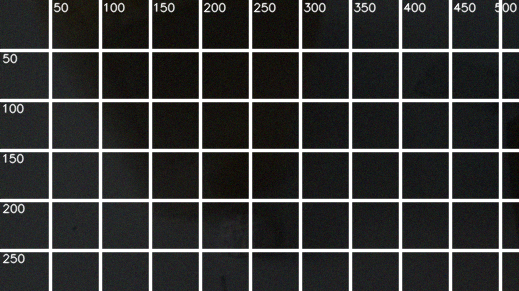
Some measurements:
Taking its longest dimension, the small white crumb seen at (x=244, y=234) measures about 2 centimeters.
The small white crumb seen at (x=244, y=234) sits 20 centimeters from the camera.
